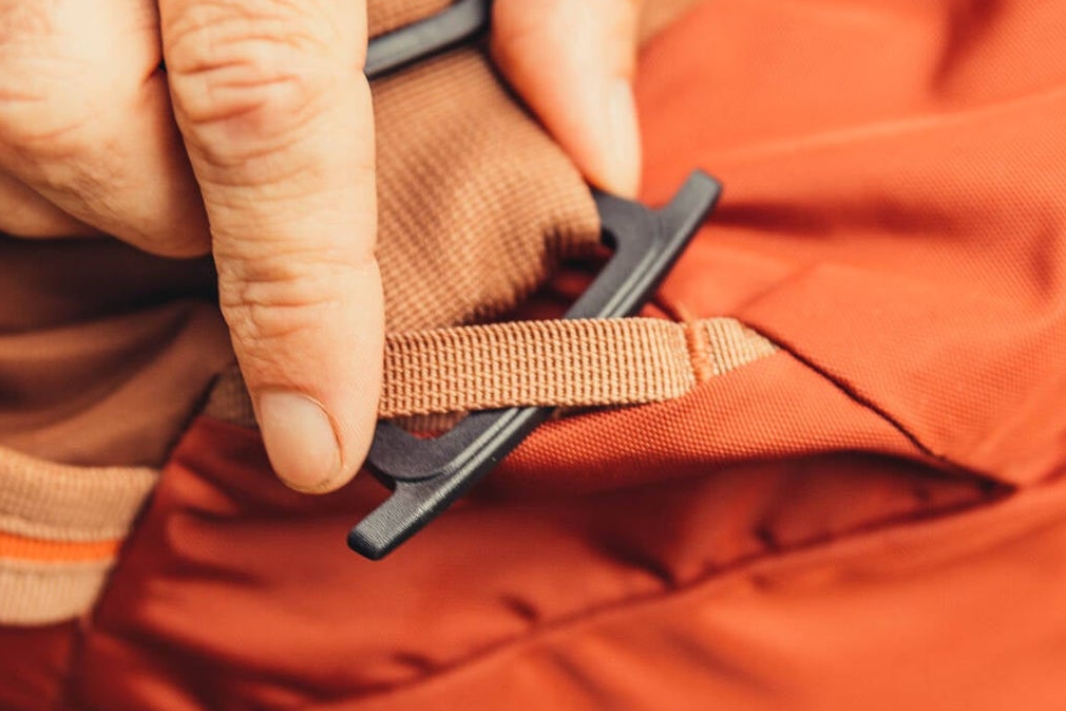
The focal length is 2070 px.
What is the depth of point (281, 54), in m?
0.187
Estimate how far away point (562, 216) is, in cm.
21.0
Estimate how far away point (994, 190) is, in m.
0.210
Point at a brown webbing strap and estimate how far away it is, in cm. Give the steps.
Location: (548, 365)
Opposite edges: (213, 396), (772, 347)
Size in the image = √((772 − 213)² + (396 − 347)²) = 561 px
Real size ≈ 5.4 cm
Depth = focal length × real size ÷ size in the image = 2070 × 5.4 ÷ 561 = 19.9 cm
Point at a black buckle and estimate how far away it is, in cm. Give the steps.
Location: (509, 427)
Opposite edges: (360, 553), (710, 176)
Size in the image = √((710 − 360)² + (553 − 176)²) = 514 px
Real size ≈ 5.0 cm
Depth = focal length × real size ÷ size in the image = 2070 × 5.0 ÷ 514 = 20.1 cm
